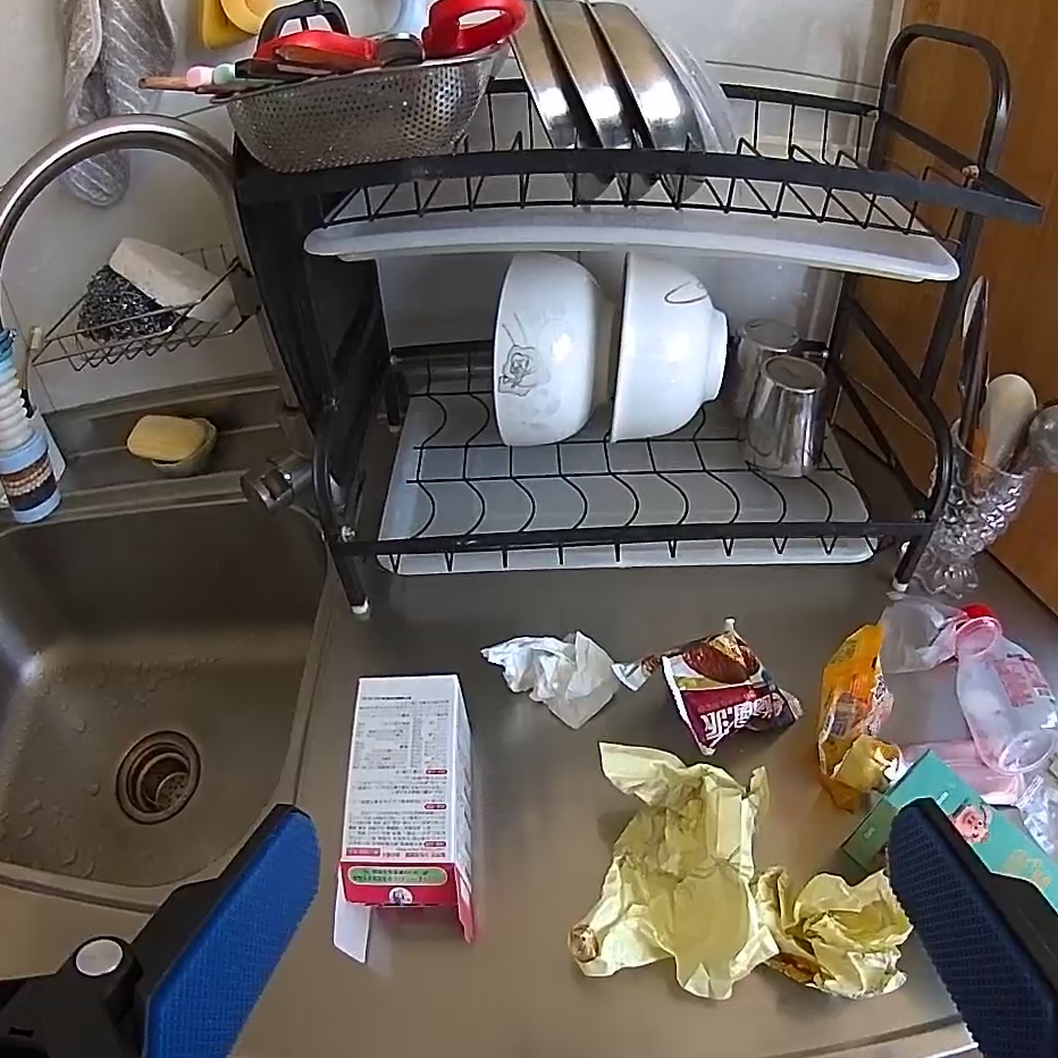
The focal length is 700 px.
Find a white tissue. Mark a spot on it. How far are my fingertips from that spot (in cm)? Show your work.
Where the fingertips would meet: pixel (607, 794), depth ~ 13.1 cm
White tissue: pixel (552, 665), depth ~ 42.7 cm
Forward = object depth - fingertip depth = 42.7 - 13.1 = 29.6 cm
Right of the fingertips ~ -3.4 cm
Down from the fingertips ~ -0.2 cm
Straight-line distance = sqrt(forward**2 + right**2 + down**2) = sqrt(29.6**2 + (-3.4)**2 + (-0.2)**2) = 29.8 cm
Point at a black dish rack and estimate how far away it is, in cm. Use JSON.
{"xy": [683, 167], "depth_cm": 26.0}
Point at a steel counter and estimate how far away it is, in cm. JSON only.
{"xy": [427, 994], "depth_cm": 32.1}
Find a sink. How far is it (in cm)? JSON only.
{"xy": [75, 699], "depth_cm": 66.9}
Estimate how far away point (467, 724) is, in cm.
40.2
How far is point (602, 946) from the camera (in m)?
0.307
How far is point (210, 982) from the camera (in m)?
0.072
